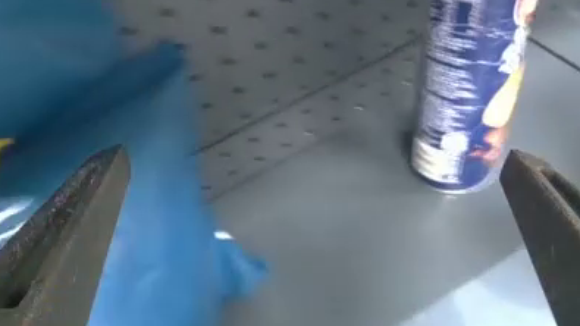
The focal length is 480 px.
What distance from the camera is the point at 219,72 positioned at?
1.078 feet

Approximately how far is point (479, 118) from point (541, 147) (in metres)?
0.127

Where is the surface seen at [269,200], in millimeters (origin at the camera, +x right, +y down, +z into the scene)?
(-17, 30, 391)

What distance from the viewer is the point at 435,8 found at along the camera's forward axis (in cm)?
26.0

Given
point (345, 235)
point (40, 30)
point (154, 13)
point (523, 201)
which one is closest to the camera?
point (523, 201)

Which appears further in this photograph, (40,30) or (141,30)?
(141,30)

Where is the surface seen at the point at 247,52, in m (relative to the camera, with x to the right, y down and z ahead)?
(-0.029, -0.074, 0.330)

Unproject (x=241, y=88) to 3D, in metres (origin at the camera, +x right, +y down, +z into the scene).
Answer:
(-0.034, -0.052, 0.345)

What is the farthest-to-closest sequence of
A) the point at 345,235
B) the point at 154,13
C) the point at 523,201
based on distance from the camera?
1. the point at 345,235
2. the point at 154,13
3. the point at 523,201

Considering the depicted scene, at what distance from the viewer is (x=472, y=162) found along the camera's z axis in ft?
1.090

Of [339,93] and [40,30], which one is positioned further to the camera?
[339,93]

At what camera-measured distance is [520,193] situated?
0.115 m

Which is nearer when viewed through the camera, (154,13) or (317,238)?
(154,13)

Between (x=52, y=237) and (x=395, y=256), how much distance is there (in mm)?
290

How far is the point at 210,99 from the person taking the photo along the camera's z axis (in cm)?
33.8

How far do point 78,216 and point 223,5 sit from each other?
23.3 centimetres

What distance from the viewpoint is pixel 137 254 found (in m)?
0.167

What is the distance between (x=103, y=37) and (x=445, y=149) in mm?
224

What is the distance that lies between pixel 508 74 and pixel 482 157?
7.0 centimetres

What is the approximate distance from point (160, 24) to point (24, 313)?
0.241 m

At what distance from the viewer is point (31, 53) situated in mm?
172

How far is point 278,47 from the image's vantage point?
1.120ft

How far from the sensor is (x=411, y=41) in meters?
0.410
